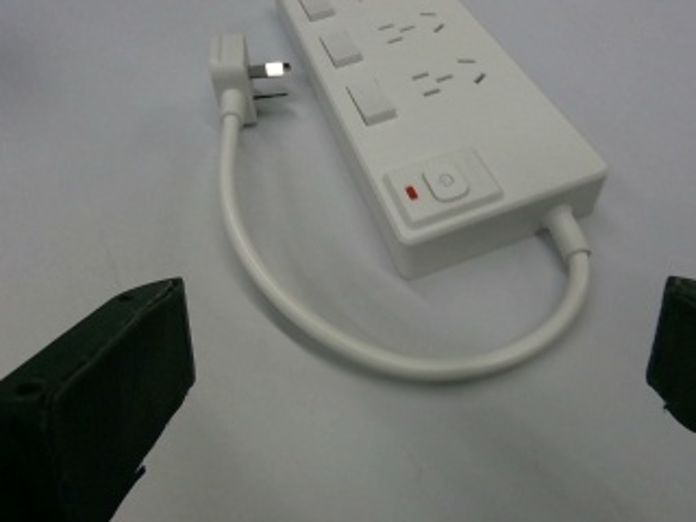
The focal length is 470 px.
Depth reading at the surface at x=583, y=59? No need to be exact.
Answer:
25 centimetres
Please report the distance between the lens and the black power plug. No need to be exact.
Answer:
I don't see a black power plug.
How far into the scene is the surface at x=72, y=27, counting from the camera? No need to be exact.
Answer:
33 centimetres
Give the pixel coordinates of the plug.
Answer:
x=242, y=59
